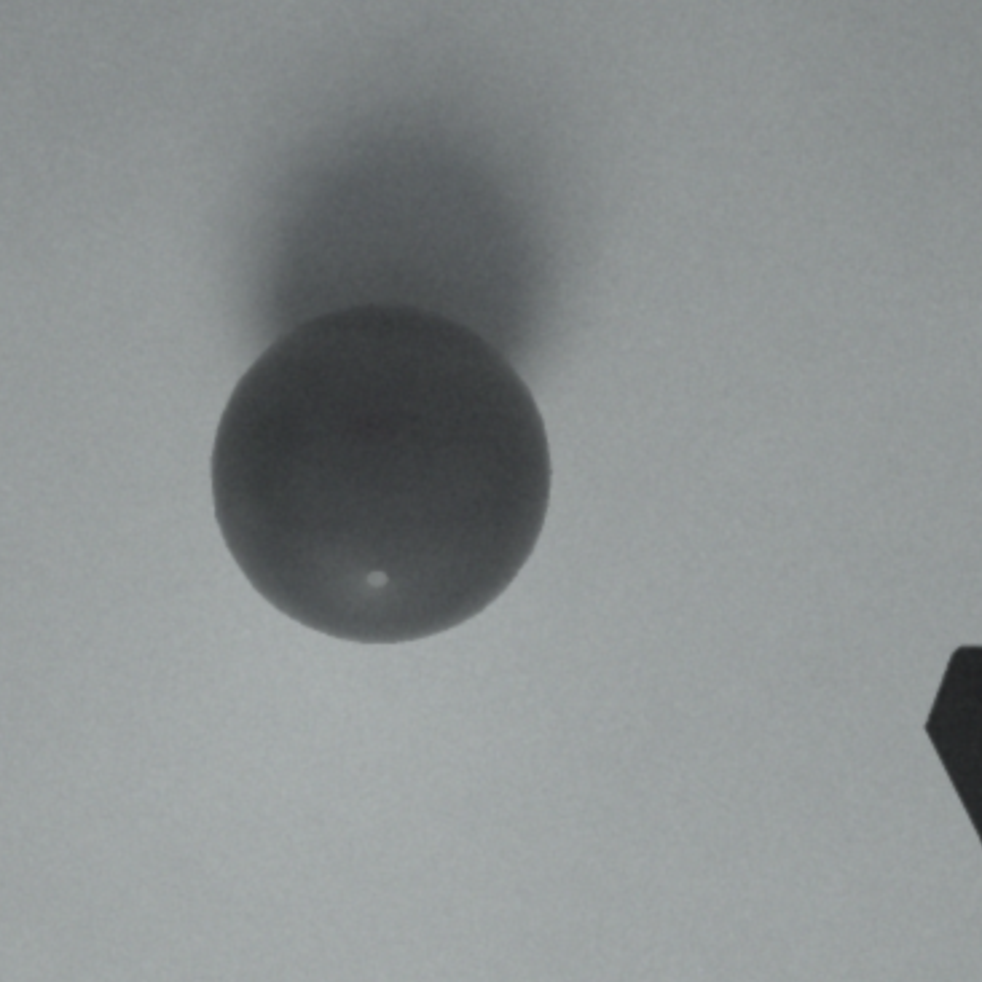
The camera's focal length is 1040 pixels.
**What direction, left or right, puts the gripper in line with point <191, 766>?**
left

**Would the tool's pointing direction hit within 5 cm of point <342, 173>?**
yes

**Distance from the end of the fingers to the ball, please. Use cm.**
2.4 cm

**After a 10 cm push forward along its pointing axis, is the end effector still shy of point <191, 766>?**
no

**Looking down the gripper's axis, how far ahead of the tips is point <342, 173>? Use cm.**
6.0 cm

